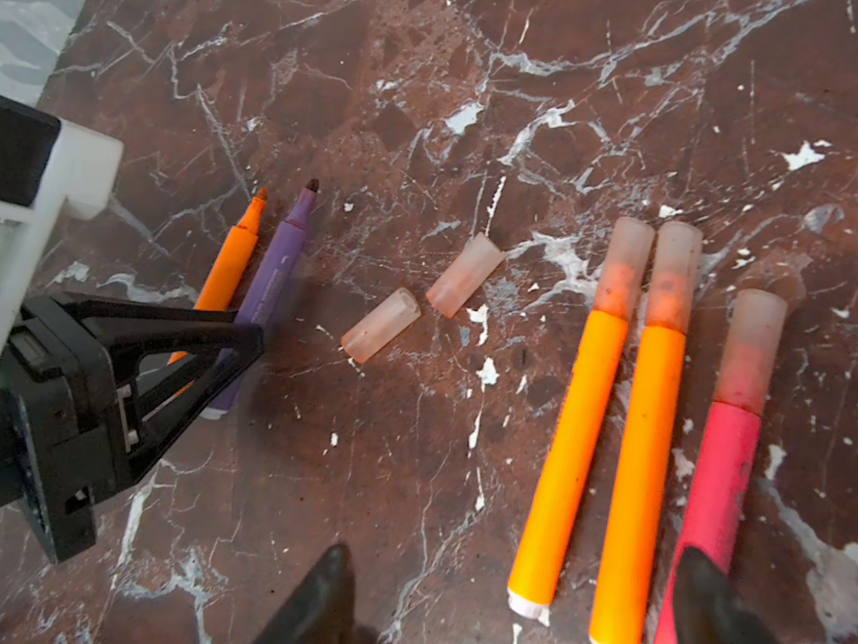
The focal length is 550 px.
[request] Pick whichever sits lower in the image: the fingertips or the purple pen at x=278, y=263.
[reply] The fingertips
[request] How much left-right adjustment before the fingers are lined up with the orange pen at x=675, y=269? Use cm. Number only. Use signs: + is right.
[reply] 6.2
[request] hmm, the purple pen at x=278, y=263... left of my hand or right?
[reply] left
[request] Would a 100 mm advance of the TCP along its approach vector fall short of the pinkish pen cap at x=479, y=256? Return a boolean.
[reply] True
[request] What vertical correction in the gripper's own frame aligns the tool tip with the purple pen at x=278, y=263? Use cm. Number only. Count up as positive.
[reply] -4.6
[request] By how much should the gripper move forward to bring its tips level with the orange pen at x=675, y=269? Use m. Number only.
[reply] 0.110
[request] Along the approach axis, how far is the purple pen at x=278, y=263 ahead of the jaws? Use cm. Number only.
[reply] 19.7
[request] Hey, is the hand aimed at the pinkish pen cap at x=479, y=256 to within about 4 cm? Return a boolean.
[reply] True
